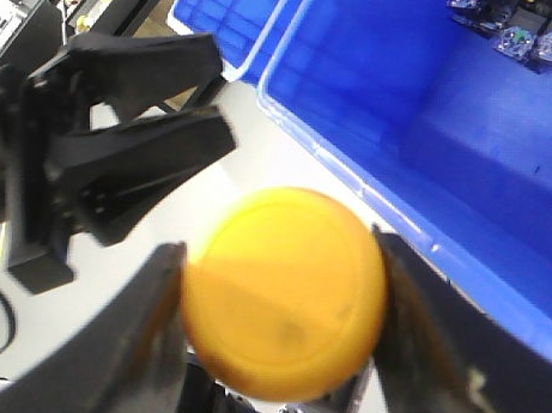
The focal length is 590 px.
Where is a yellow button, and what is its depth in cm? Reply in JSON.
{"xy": [284, 292], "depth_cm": 10.2}
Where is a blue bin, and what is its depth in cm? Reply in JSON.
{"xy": [513, 172], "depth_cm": 45.9}
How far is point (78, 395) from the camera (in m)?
0.067
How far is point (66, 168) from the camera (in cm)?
24.0
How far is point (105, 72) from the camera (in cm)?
30.4
